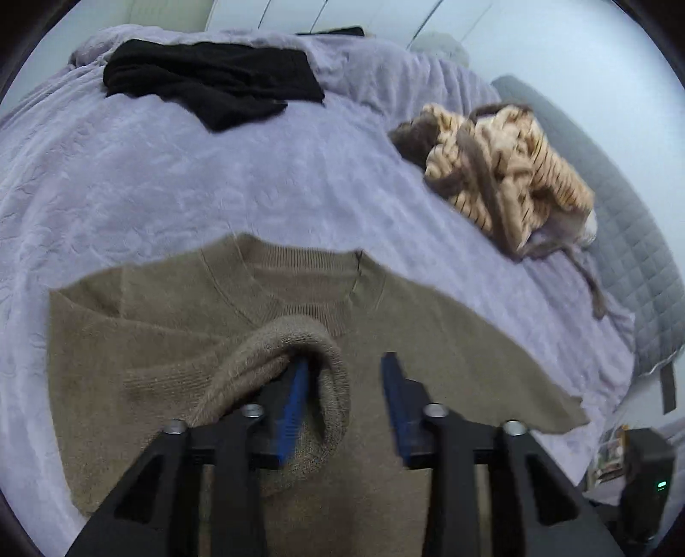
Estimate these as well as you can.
From where this photo was taken, how far away is the spot at (x=381, y=145)? (in centimeters) Digits only.
46.0
Not the pixel distance, the real one: how far is the spot at (x=341, y=288) from the spot at (x=323, y=294)? (in centimeters) Digits only.
2.0
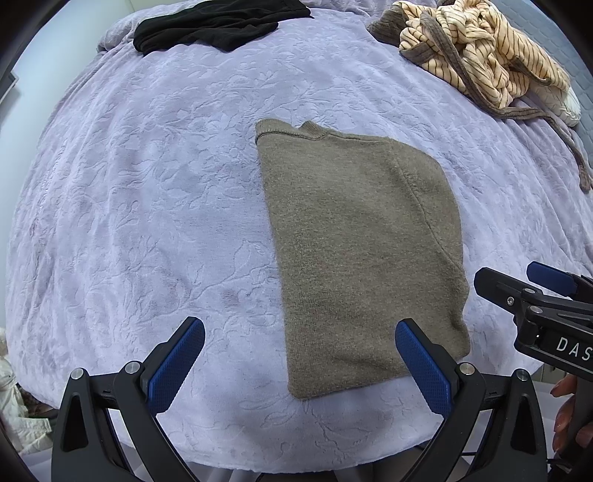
From where this photo was taken, how far away is the spot at (x=113, y=218)? (in centimeters) Digits only.
24.1
Not the pixel distance, the real one: how far is the spot at (x=350, y=121) from the spot at (x=113, y=218)? (in centimeters) Digits only.
36.4
